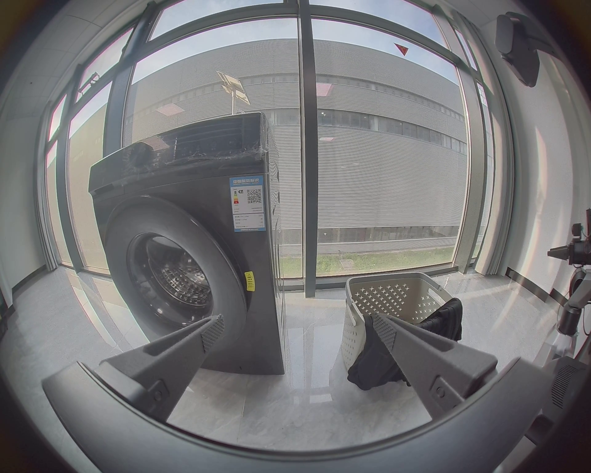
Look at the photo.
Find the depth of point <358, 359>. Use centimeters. 37.7
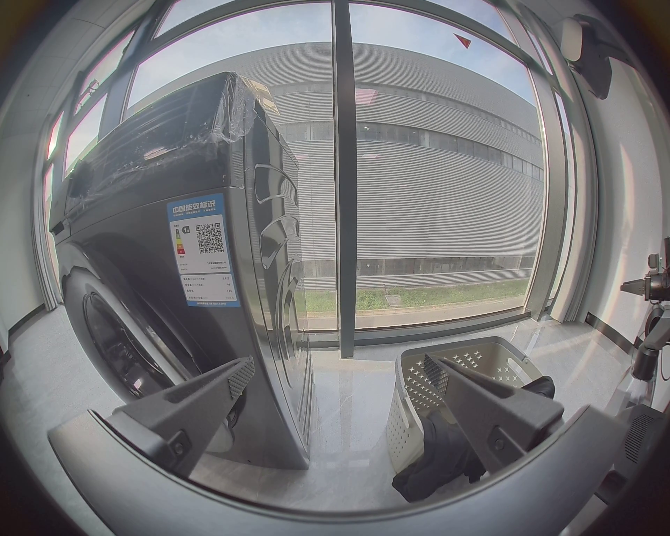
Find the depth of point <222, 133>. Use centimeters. 11.4
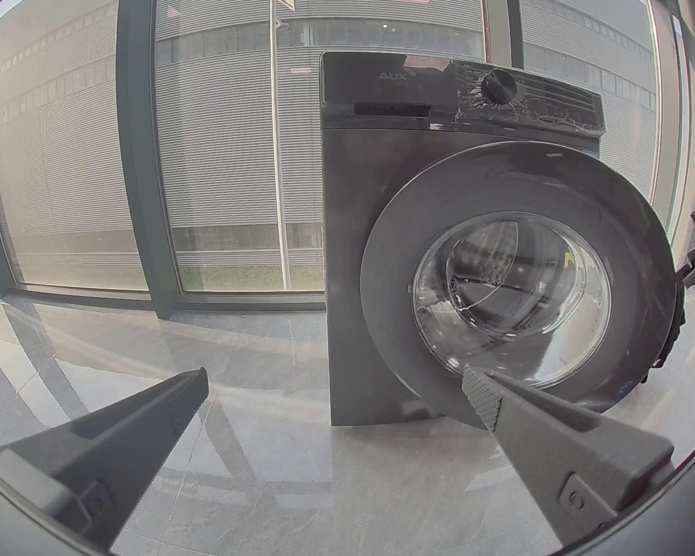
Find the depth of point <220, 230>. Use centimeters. 108.7
